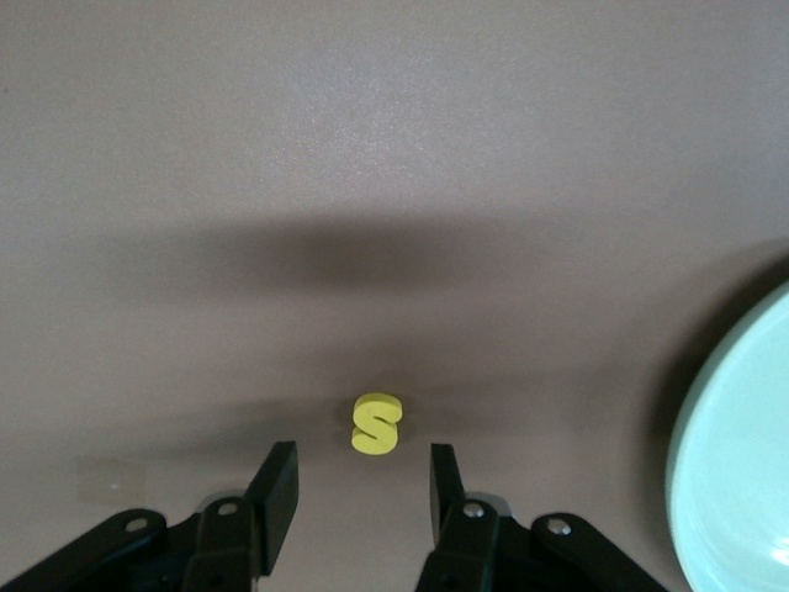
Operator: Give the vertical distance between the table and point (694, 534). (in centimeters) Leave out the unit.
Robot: 1.5
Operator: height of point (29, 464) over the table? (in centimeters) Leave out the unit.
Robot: 0.0
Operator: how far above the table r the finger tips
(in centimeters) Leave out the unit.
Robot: 4.3
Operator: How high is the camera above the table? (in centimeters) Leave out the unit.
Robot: 19.2
